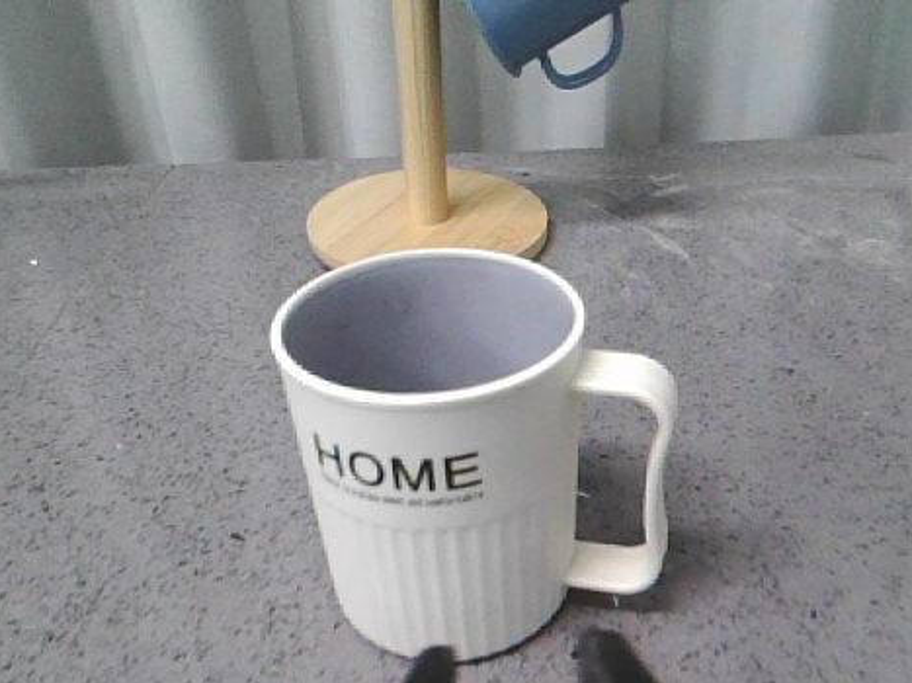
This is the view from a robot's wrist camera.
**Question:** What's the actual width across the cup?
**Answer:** 3.9in

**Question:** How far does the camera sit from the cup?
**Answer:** 8.8in

